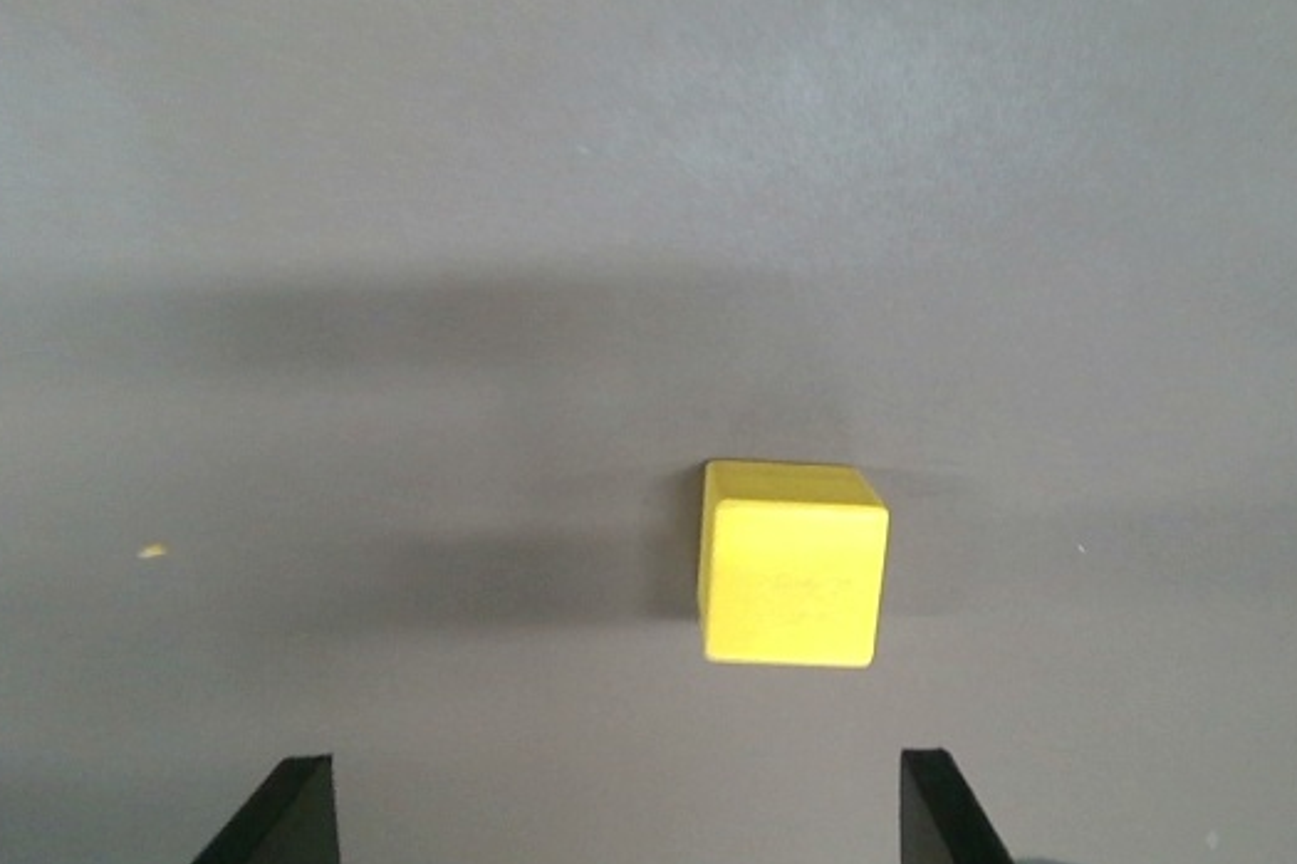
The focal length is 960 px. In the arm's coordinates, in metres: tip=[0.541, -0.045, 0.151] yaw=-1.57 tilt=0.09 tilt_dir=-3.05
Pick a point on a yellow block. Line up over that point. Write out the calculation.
Yellow block: pixel (790, 565)
Spot straight below the gripper: (639, 505)
Offset right in the picture: about 0.044 m
Offset up in the picture: about -0.004 m
Picture right, in the arm's axes = (cos(yaw), sin(yaw)) = (cos(-1.57), sin(-1.57)) = (0.001, -1.000)
Picture up, in the arm's axes = (-sin(yaw), cos(yaw)) = (1.000, 0.001)
Move = offset right * picture right + offset up * picture up = 0.044 * (0.001, -1.000) + (-0.004) * (1.000, 0.001) = (-0.004, -0.044) m
Goal = tip + move = (0.541, -0.045) + (-0.004, -0.044) = (0.537, -0.089) m
Length of the move = sqrt((-0.004)^2 + (-0.044)^2) = 0.044 m
Lined up already (within 0.02 m)? 0.044 >= 0.02, so no
